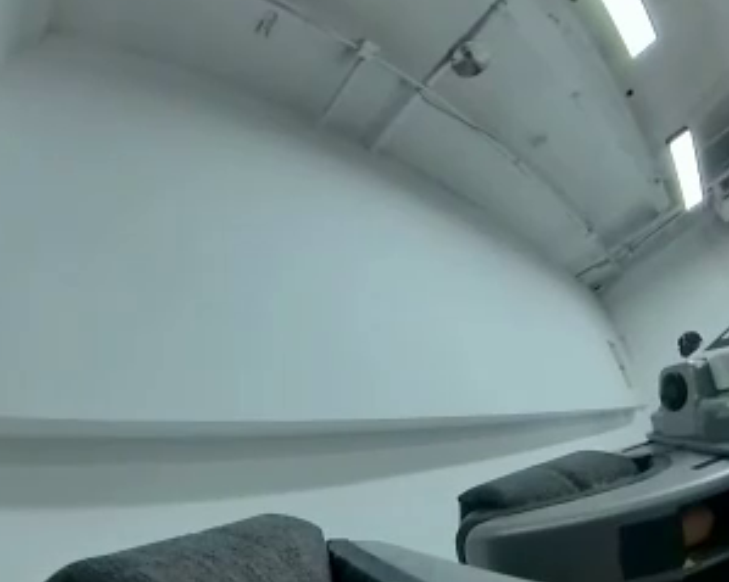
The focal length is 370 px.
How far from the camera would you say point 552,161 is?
2677 mm

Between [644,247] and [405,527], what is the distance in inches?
163.40

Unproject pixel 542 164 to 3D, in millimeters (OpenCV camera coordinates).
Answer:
(1322, -967, 2679)

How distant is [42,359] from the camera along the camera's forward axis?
542 millimetres

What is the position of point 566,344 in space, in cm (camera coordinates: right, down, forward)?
(136.9, 32.0, 235.8)

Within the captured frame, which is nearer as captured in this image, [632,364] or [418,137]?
[418,137]

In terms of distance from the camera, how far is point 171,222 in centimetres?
95.0

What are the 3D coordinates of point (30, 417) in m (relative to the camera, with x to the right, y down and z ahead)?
(-0.592, 0.203, 0.469)

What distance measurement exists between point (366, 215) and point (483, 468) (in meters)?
1.170

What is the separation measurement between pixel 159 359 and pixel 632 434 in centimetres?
379.2

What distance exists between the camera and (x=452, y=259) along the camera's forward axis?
1.905m

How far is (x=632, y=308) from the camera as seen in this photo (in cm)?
378.2

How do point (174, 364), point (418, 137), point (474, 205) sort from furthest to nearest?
point (474, 205) > point (418, 137) > point (174, 364)

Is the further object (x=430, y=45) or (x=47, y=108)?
(x=430, y=45)

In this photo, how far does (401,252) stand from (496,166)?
1442 mm

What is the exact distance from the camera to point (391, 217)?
1.765 metres

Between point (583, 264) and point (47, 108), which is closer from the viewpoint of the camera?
point (47, 108)

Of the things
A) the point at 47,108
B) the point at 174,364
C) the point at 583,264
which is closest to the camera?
the point at 174,364

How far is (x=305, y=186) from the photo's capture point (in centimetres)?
148.2

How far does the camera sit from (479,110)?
2268 millimetres

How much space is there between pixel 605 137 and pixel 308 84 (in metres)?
2.207

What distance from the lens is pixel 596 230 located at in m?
3.391

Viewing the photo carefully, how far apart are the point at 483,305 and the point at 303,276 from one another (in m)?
1.048
